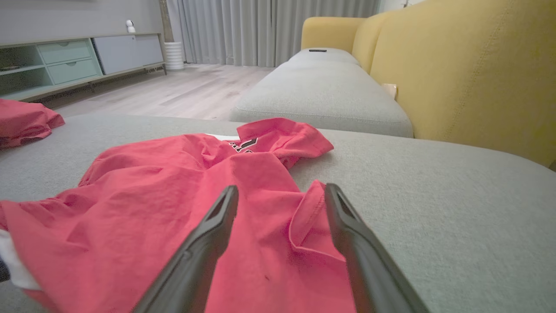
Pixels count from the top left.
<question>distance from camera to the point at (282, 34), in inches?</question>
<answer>roughly 132.7 inches</answer>
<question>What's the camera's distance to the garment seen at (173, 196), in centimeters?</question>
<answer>roughly 16.5 centimeters</answer>
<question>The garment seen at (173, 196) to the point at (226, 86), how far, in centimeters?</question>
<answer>roughly 247.5 centimeters</answer>
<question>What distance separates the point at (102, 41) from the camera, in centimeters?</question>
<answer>roughly 193.0 centimeters</answer>
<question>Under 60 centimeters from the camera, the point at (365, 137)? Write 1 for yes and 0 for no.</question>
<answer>1</answer>
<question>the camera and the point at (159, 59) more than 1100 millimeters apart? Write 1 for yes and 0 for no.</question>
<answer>1</answer>
